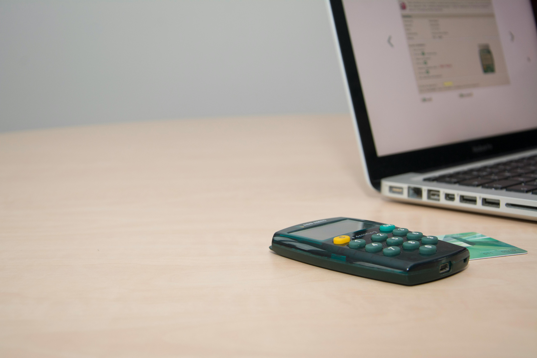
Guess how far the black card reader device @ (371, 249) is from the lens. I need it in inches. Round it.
13

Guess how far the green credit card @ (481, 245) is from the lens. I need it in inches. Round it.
14

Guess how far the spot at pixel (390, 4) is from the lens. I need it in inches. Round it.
20

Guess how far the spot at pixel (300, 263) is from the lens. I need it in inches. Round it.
13

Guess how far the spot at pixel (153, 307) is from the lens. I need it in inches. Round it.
12

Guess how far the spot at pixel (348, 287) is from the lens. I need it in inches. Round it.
12

